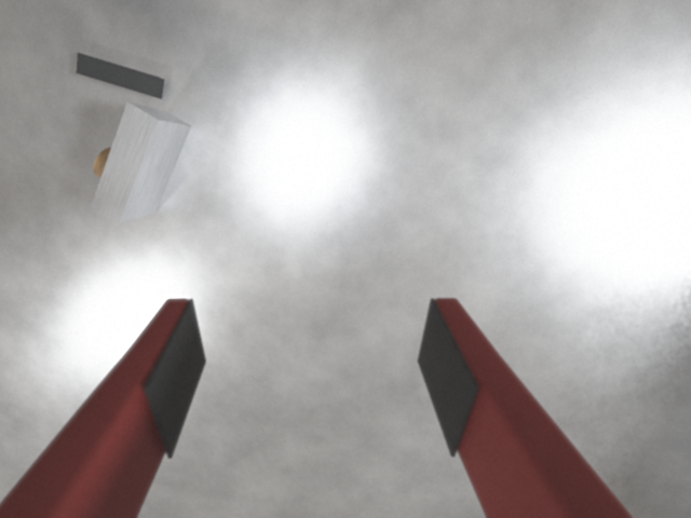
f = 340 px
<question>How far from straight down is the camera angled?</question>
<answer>17°</answer>
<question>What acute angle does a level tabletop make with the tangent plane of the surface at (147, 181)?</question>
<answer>90°</answer>
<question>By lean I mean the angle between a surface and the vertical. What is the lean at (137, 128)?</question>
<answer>90°</answer>
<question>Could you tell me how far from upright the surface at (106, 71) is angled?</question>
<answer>90°</answer>
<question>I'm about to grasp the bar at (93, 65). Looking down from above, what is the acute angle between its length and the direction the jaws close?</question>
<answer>16°</answer>
